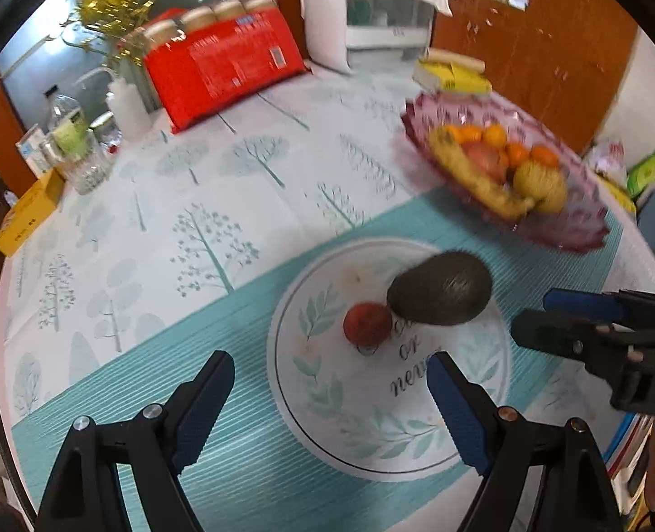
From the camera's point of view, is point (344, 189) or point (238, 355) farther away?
point (344, 189)

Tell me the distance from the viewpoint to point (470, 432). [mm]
67 millimeters

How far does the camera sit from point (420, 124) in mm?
278 millimeters

